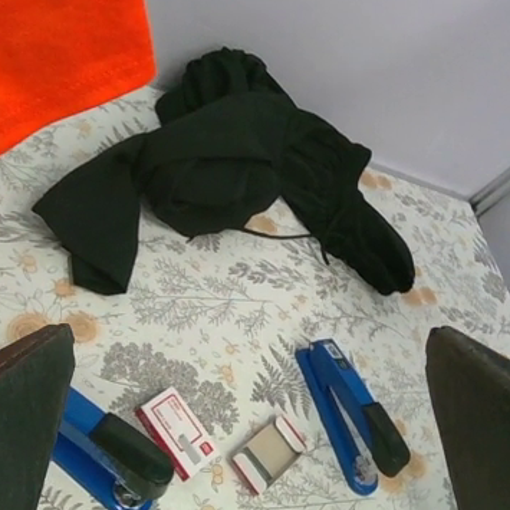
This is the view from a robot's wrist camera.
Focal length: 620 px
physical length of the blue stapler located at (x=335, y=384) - 140 millimetres
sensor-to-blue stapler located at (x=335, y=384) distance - 603 millimetres
